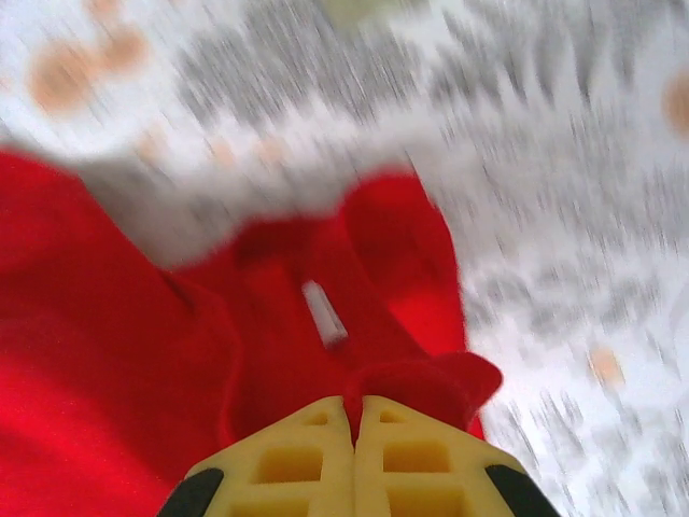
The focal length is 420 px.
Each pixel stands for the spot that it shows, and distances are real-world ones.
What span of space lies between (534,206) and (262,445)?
18.8 centimetres

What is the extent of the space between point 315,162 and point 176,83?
3.97 inches

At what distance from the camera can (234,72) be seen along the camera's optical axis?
0.244m

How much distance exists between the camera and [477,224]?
215 mm

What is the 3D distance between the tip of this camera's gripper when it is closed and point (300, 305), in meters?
0.127

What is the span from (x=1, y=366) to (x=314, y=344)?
0.481 feet

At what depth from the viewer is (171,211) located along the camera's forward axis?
0.237m

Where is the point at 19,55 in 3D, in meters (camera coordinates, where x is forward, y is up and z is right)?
(0.265, 0.129, -0.209)

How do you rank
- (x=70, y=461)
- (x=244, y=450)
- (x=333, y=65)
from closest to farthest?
(x=244, y=450)
(x=70, y=461)
(x=333, y=65)

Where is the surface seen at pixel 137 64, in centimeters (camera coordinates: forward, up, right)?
(25.4, 11.8, -12.8)

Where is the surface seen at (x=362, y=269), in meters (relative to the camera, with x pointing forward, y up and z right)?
(0.210, -0.006, 0.007)

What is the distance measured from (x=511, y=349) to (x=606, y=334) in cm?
4.5

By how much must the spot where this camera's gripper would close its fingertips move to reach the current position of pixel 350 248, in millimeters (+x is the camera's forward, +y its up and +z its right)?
(121, 41, 0)

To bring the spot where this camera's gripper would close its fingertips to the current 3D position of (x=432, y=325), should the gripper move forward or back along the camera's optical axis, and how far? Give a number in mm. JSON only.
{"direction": "forward", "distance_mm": 112}

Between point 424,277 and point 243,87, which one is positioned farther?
point 243,87

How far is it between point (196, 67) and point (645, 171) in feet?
0.827

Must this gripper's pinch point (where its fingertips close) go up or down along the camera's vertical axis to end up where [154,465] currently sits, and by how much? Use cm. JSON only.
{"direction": "down", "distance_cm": 6.0}

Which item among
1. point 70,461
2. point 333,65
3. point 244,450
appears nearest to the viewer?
point 244,450

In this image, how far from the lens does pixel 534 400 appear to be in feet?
0.655

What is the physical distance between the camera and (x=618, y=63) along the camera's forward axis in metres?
0.217

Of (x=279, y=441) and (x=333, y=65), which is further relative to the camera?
(x=333, y=65)

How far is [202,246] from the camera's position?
232 millimetres

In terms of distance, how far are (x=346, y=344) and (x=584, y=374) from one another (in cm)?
11.4

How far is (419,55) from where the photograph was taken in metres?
0.231

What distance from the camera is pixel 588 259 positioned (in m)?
0.205

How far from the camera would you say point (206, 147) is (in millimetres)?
240

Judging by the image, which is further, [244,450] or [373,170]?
[373,170]
